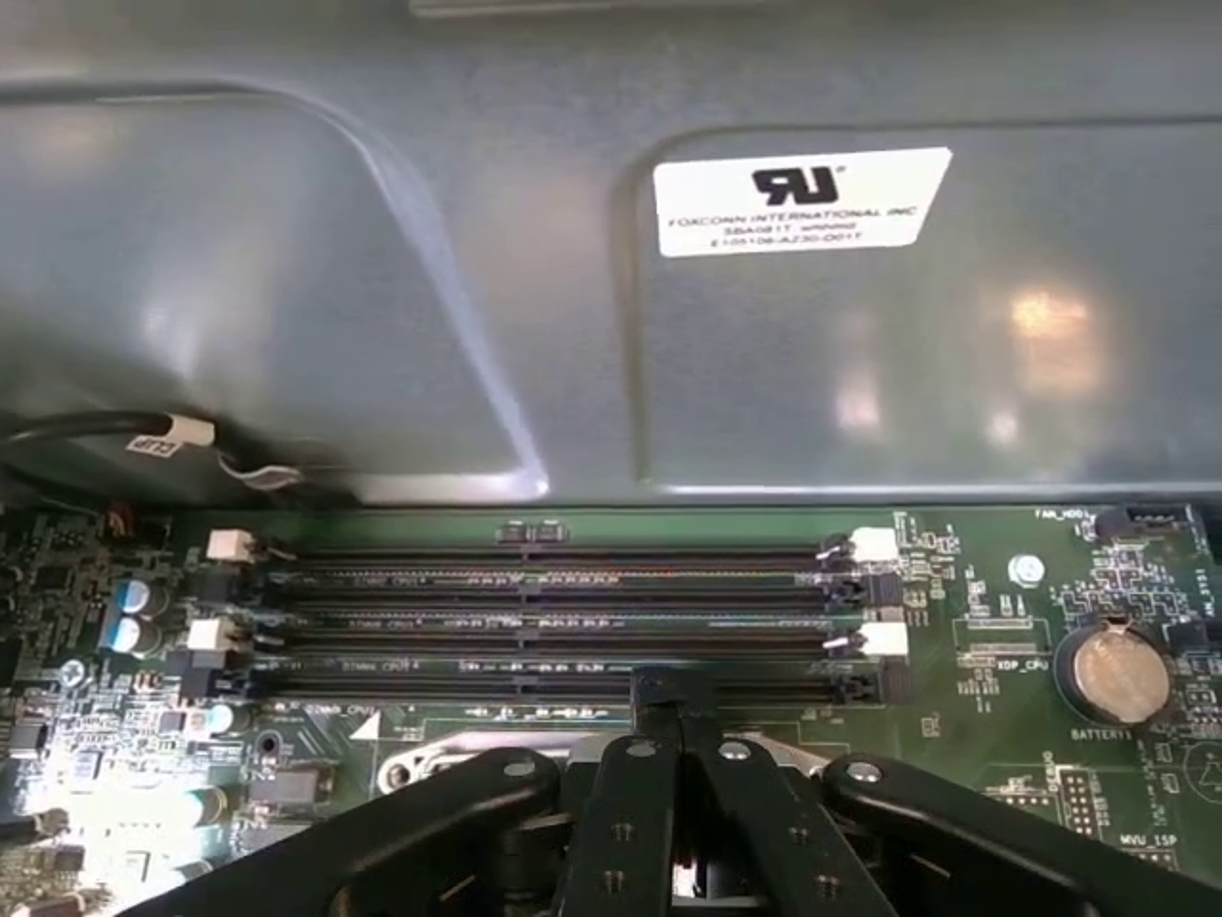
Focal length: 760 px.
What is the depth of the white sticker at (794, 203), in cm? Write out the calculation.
True size ≈ 3.0 cm
Endpoints: (657, 211), (934, 196)
Size in the image = √((934 − 657)² + (211 − 196)²) = 277 px
Depth = focal length × true size ÷ size in the image = 760 × 3.0 ÷ 277 = 8.2 cm
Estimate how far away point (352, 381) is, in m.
0.133
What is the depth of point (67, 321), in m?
0.113
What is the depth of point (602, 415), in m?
0.138
